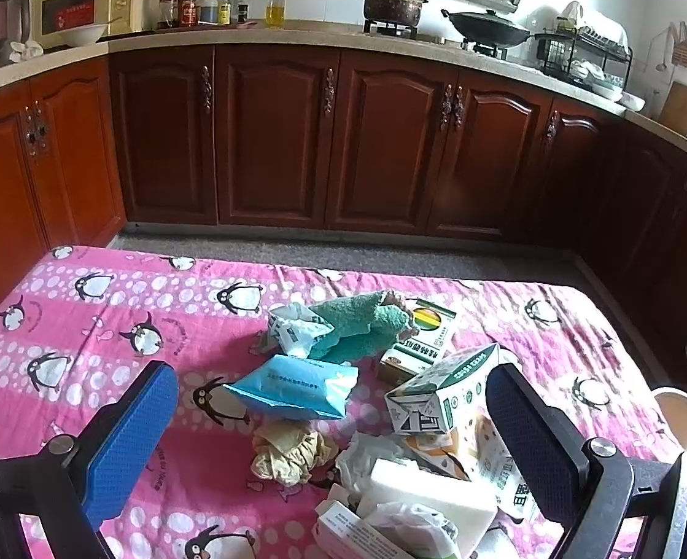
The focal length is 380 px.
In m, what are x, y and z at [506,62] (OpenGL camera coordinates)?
(0.565, 0.734, -1.058)

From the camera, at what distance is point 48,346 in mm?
311

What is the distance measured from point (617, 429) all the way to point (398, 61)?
3.782ft

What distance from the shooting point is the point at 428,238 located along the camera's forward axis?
1.500m

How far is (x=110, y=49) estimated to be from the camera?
915mm

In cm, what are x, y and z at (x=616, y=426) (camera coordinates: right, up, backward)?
(29.7, -16.1, -31.0)

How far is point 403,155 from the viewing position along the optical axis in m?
1.276

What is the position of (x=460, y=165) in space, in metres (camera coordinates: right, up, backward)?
(0.436, 0.418, -1.310)

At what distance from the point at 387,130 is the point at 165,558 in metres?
1.273

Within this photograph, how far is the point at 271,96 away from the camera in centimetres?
110.9

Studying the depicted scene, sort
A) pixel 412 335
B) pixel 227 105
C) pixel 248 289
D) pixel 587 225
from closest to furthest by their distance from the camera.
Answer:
pixel 412 335
pixel 248 289
pixel 227 105
pixel 587 225

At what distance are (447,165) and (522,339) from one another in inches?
40.53

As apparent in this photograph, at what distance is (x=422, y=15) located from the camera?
139.1 centimetres

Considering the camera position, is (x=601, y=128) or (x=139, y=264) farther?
(x=601, y=128)

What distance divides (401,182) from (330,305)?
43.25 inches

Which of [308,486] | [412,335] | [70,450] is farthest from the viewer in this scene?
[412,335]

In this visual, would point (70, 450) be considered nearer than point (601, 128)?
Yes

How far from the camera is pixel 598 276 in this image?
4.679 feet

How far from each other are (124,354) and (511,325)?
44.0 centimetres

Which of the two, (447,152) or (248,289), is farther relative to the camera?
(447,152)

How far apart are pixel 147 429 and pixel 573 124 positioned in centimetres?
162.0

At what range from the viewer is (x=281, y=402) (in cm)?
25.3

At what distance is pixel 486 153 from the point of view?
4.210 ft
